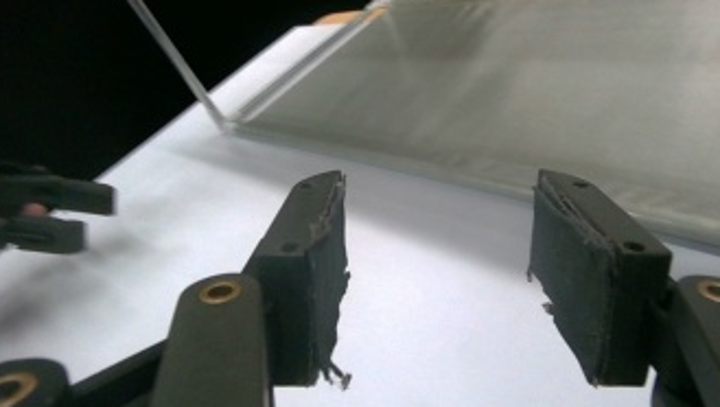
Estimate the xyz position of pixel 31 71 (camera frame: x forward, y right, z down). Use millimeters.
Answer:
(1124, -741, -302)

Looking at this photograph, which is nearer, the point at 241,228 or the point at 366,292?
the point at 366,292

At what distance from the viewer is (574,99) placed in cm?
29.5

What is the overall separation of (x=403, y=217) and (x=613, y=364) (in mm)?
221

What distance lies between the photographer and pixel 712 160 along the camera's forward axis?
21.7cm

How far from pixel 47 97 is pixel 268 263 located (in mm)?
1322

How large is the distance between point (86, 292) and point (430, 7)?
1.388ft

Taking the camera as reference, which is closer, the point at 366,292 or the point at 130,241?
the point at 366,292

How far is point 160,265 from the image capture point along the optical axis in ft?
1.223

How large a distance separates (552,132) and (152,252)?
31.4cm

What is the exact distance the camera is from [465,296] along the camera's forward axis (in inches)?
9.11

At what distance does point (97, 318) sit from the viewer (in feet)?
1.182

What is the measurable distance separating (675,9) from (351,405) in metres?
0.336

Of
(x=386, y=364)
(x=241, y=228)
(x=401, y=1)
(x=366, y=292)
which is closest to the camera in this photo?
(x=386, y=364)

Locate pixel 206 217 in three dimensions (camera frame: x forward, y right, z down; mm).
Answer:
(395, -122, 11)

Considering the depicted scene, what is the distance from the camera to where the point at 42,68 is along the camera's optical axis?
1134 millimetres

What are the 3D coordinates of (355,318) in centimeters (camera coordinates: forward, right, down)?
(25.4, -0.2, 6.0)

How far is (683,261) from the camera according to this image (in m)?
0.192

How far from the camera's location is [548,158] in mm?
269

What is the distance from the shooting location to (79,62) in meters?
1.175

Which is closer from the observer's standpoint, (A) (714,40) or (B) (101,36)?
(A) (714,40)

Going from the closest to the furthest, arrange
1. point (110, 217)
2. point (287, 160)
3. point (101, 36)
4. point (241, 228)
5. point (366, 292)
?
point (366, 292) → point (241, 228) → point (287, 160) → point (110, 217) → point (101, 36)

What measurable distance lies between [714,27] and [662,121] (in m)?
0.098
